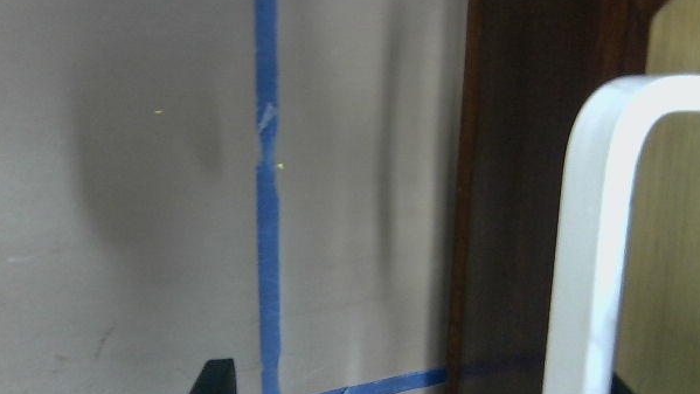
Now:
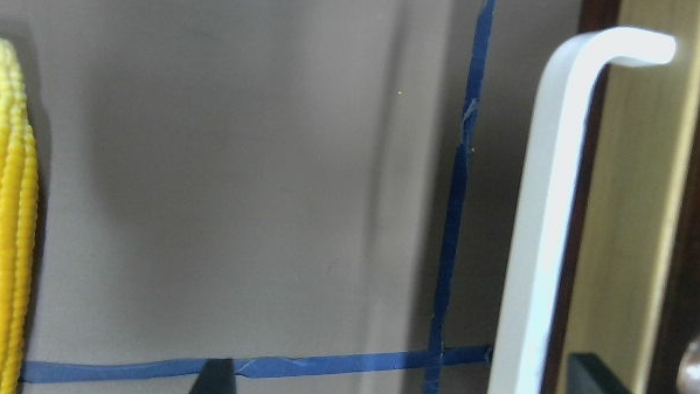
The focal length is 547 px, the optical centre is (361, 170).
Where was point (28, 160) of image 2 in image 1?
out of view
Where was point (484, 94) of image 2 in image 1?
[283, 94]
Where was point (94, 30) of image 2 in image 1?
out of view
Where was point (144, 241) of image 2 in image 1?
out of view
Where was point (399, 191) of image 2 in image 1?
[183, 231]
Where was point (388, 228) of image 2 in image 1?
[177, 278]
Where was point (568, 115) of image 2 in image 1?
moved
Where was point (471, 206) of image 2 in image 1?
[290, 233]
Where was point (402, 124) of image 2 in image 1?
[170, 149]
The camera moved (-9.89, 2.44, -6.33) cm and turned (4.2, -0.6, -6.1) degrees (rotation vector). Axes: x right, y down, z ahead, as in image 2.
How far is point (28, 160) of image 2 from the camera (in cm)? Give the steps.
Match in image 1: out of view, so can't triangulate
Estimated depth ~ 20.9 cm
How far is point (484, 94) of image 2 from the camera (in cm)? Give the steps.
Match in image 1: (283, 94)
Lens distortion: small
Corrected for the turn = (283, 94) rotated by (-4.2, 0.6, 6.1) degrees = (296, 127)
Parallax in x = 296 - 484 = -188 px
Pixels from centre = 296 - 361 = -65 px
Depth = (focal length * move right - pixels from centre * move ahead) / parallax = (547 * (-9.89) - (-65) * (-6.33)) / (-188) = (-5409.83 - 411.45) / (-188) = -5821.28 / (-188) = 31.0 cm
